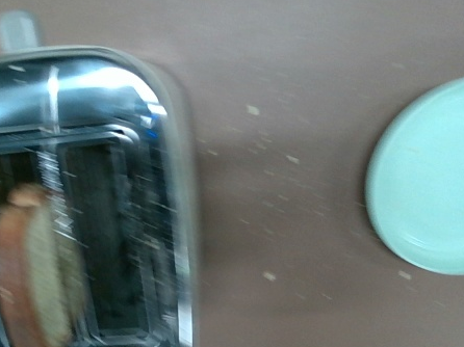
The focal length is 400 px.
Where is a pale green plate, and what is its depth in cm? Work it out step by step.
Pixel: (441, 177)
Opposite edges: (441, 86), (441, 272)
Apparent size = 272 - 86 = 186 px
Actual size: about 19.2 cm
Depth = focal length * actual size / apparent size = 400 * 19.2 / 186 = 41.3 cm
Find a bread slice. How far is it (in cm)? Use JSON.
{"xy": [36, 283], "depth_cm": 23.2}
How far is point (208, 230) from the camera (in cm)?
44.5
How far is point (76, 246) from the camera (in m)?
0.265
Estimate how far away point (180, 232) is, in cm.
26.2
